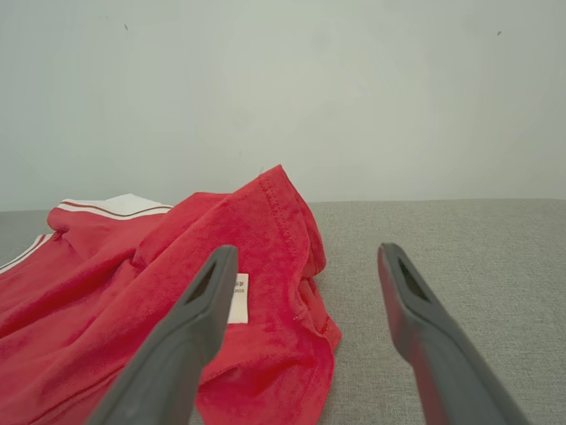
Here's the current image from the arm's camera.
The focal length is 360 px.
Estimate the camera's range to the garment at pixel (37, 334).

Approximately 10.8 inches.

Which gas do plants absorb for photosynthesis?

Plants absorb carbon dioxide for photosynthesis.

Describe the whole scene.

A crumpled red piece of clothing with white trim and a small white label lies on the left side of a grey textured surface. Two dark, blurry gripper fingers reach in from the bottom of the view. Behind the surface is a plain pale wall with a few small dark marks.

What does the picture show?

A crumpled red garment with white trim lies on a grey surface, with two dark gripper fingers in the foreground.

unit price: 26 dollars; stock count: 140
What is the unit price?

The unit price is 26 dollars.

